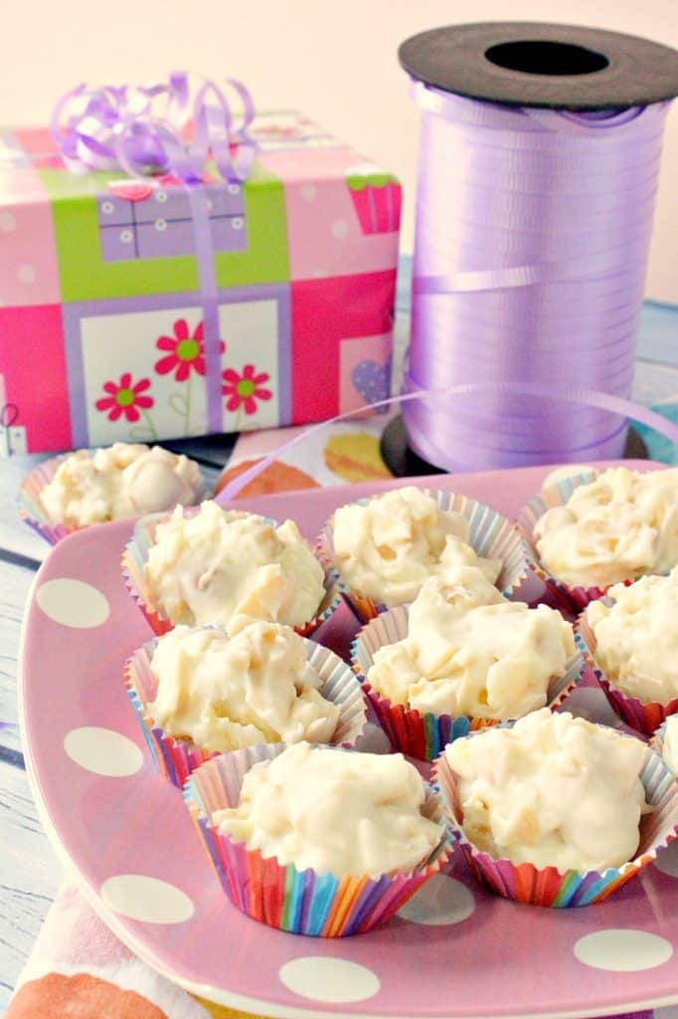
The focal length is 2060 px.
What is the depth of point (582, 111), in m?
0.534
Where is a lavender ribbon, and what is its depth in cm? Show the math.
Position in the image: (528, 279)
Endpoints: (504, 465), (547, 110)
Size in pixels = √((547 - 504)² + (465 - 110)²) = 358 px
Actual size ≈ 9.9 cm
Depth = focal length · actual size / size in pixels = 2060 · 9.9 / 358 = 57.0 cm
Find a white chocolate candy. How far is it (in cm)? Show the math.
Position in the image: (334, 812)
Endpoints: (218, 810), (439, 824)
Size in pixels = √((439 - 218)² + (824 - 810)²) = 221 px
Actual size ≈ 4.8 cm
Depth = focal length · actual size / size in pixels = 2060 · 4.8 / 221 = 44.7 cm
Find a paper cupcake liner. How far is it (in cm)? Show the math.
Position in the image: (286, 882)
Endpoints: (184, 800), (394, 912)
Size in pixels = √((394 - 184)² + (912 - 800)²) = 238 px
Actual size ≈ 5.0 cm
Depth = focal length · actual size / size in pixels = 2060 · 5.0 / 238 = 43.3 cm
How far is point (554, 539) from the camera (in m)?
0.532
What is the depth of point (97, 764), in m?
0.474
